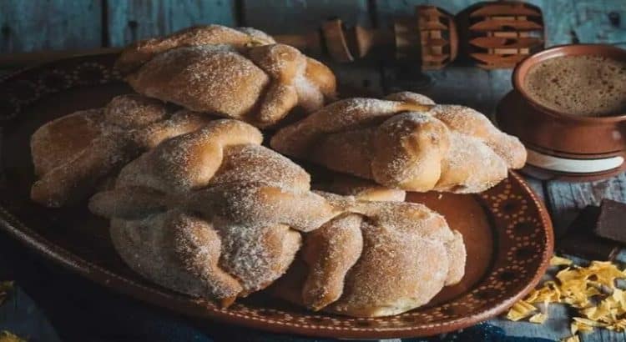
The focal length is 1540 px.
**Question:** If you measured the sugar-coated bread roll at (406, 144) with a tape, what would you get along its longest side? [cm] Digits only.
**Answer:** 11.5

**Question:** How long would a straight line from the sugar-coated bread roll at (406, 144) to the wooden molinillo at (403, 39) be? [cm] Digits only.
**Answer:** 22.3

